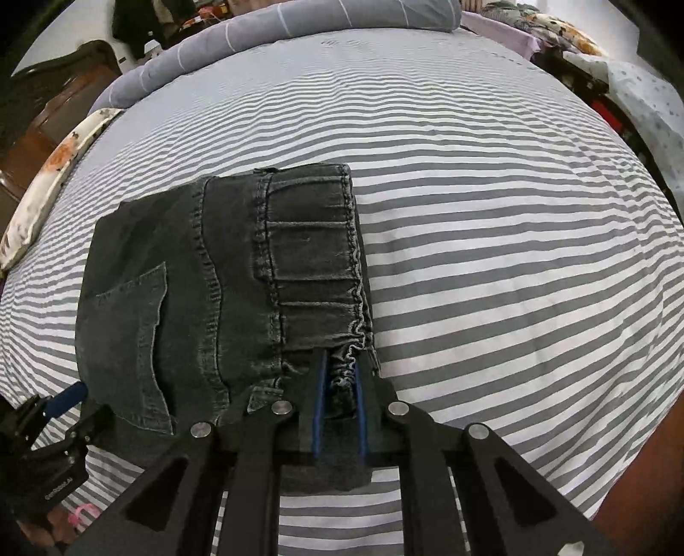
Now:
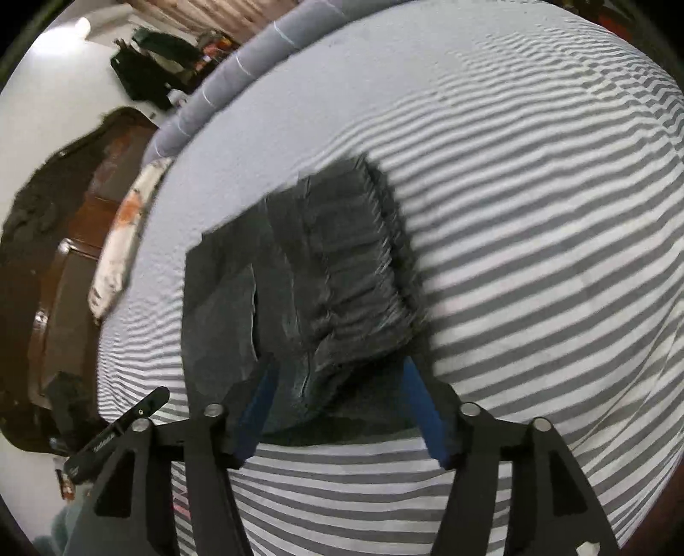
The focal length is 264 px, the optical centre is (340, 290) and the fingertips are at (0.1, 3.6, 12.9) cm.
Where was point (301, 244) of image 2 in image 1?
[243, 256]
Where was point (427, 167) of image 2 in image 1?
[400, 198]
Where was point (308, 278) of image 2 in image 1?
[247, 303]
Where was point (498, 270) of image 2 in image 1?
[457, 334]
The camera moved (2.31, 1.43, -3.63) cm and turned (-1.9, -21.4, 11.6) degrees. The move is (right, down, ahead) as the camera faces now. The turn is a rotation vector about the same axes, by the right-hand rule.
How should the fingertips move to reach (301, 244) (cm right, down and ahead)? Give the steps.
Match in image 1: (243, 256)
Lens distortion: too large to triangulate
Depth by eye ≈ 18.5 cm
Right of the camera = (x - centre x) · depth / focal length = (301 - 340) · 18.5 / 264 = -2.7 cm
Down from the camera = (y - centre y) · depth / focal length = (244 - 290) · 18.5 / 264 = -3.2 cm
Offset = (right, down, depth) - fingertips = (-2.7, -3.2, 18.5) - (0.1, 3.6, 12.9) = (-2.8, -6.8, 5.6) cm
Between the fingers? no
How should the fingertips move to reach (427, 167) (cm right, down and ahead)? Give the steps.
Match in image 1: (400, 198)
Lens distortion: too large to triangulate
Depth by eye ≈ 19.9 cm
Right of the camera ≈ 7.4 cm
Down from the camera ≈ -10.5 cm
Offset = (right, down, depth) - fingertips = (7.4, -10.5, 19.9) - (0.1, 3.6, 12.9) = (7.3, -14.1, 7.0) cm
Between the fingers? no
